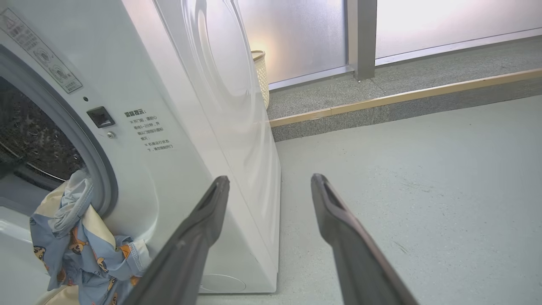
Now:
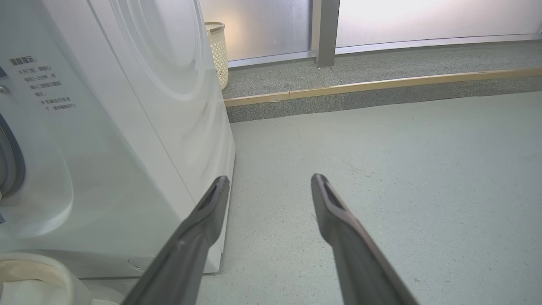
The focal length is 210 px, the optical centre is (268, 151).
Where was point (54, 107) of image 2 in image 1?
[155, 148]
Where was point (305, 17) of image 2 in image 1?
[341, 34]
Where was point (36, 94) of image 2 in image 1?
[141, 138]
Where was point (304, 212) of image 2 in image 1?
hidden
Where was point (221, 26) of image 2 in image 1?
[262, 54]
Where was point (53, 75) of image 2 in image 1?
[157, 123]
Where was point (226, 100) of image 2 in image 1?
[270, 121]
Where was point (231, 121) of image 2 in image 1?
[275, 140]
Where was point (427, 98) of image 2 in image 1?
[484, 101]
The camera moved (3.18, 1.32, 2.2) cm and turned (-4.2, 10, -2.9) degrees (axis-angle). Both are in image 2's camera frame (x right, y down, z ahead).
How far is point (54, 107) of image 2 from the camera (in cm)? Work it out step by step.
Match in image 1: (155, 148)
Lens distortion: too large to triangulate
Estimated depth ≈ 18.3 cm
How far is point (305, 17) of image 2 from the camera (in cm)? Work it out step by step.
Match in image 1: (341, 34)
Lens distortion: small
Without the rotation = (341, 34) rotated by (4.2, -10, 2.9) degrees = (310, 22)
Disparity in x = 310 − 305 = 5 px, too small to triangulate
Estimated depth ≈ 101.7 cm
